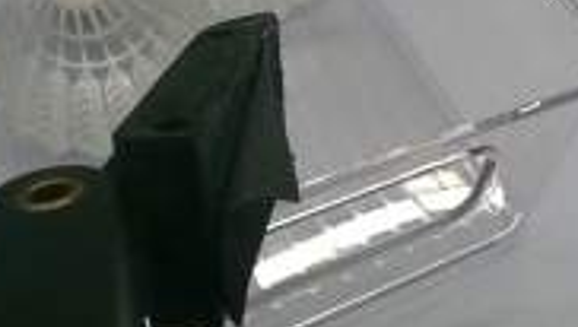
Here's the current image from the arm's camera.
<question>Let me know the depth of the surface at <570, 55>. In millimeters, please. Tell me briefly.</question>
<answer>Maybe 160 millimetres.</answer>
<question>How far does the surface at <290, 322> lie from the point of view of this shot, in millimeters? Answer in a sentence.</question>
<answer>The camera is 191 millimetres from the surface at <290, 322>.</answer>
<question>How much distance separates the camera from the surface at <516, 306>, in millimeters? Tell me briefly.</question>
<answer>Depth: 194 millimetres.</answer>
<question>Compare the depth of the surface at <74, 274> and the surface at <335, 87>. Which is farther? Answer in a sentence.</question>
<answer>The surface at <335, 87> is further away.</answer>
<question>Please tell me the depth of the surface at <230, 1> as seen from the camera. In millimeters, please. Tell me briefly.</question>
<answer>Estimated at 254 millimetres.</answer>
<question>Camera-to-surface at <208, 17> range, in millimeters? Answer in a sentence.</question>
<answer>Its depth is about 248 millimetres.</answer>
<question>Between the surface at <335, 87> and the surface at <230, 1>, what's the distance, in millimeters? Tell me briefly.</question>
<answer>51 millimetres</answer>
